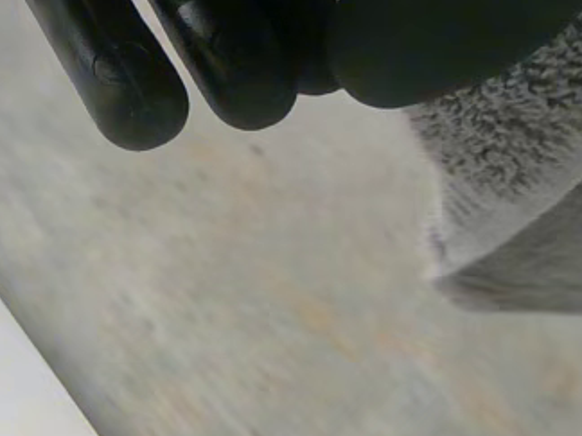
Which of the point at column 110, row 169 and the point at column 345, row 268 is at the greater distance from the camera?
point at column 110, row 169
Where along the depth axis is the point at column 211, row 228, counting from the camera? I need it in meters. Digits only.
0.688
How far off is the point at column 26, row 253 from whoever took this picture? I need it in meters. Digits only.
0.769
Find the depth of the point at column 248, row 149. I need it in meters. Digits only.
0.689
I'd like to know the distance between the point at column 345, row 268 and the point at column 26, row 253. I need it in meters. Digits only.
0.357
